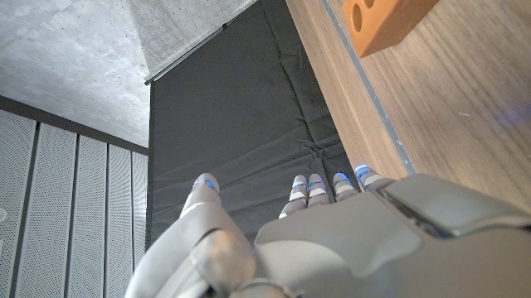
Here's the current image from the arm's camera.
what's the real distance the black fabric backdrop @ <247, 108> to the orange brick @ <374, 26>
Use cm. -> ~64.7 cm
